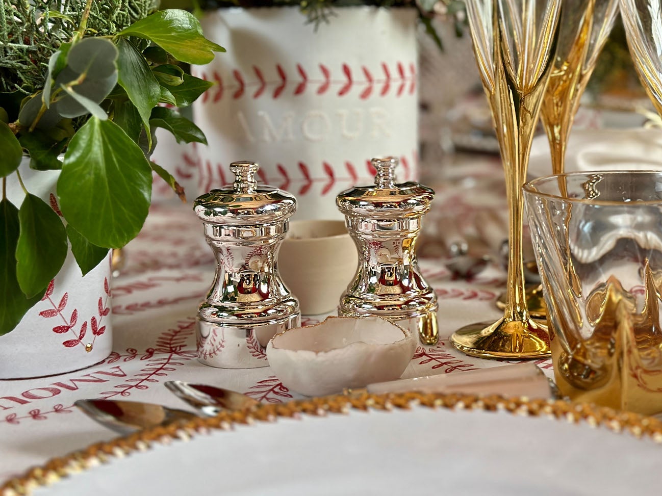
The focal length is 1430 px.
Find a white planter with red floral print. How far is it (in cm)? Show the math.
Location: (310, 99)
Edges: (195, 117), (417, 84)
Size in the image = sqrt((417 - 195)**2 + (117 - 84)**2) = 224 px
Actual size ~ 14.8 cm
Depth = focal length * actual size / size in the image = 1430 * 14.8 / 224 = 94.5 cm
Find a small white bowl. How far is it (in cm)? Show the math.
Location: (339, 355)
Edges: (268, 362), (413, 345)
Size in the image = sqrt((413 - 268)**2 + (362 - 345)**2) = 146 px
Actual size ~ 6.9 cm
Depth = focal length * actual size / size in the image = 1430 * 6.9 / 146 = 67.6 cm
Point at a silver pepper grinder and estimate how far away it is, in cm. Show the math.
Location: (244, 271)
Edges: (238, 367), (250, 163)
Size in the image = sqrt((250 - 238)**2 + (367 - 163)**2) = 204 px
Actual size ~ 10.5 cm
Depth = focal length * actual size / size in the image = 1430 * 10.5 / 204 = 73.6 cm
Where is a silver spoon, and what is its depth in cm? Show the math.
Location: (130, 414)
Edges: (75, 405), (197, 417)
Size in the image = sqrt((197 - 75)**2 + (417 - 405)**2) = 123 px
Actual size ~ 5.3 cm
Depth = focal length * actual size / size in the image = 1430 * 5.3 / 123 = 61.6 cm
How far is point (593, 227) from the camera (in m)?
0.641
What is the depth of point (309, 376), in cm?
66.8
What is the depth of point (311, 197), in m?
0.948
